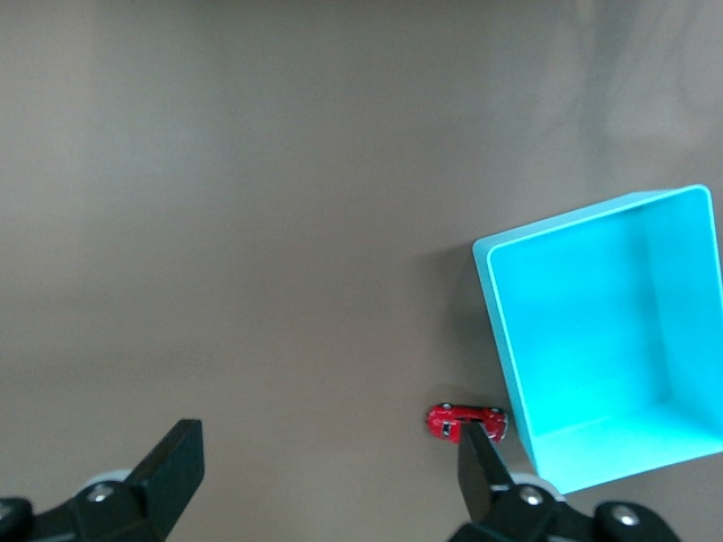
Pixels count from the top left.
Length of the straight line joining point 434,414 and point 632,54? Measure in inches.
19.2
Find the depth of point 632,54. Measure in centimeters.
49.4
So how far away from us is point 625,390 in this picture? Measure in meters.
0.570
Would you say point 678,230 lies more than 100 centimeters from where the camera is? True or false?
false
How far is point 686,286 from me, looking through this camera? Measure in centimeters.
49.1
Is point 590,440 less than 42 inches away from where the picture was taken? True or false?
true
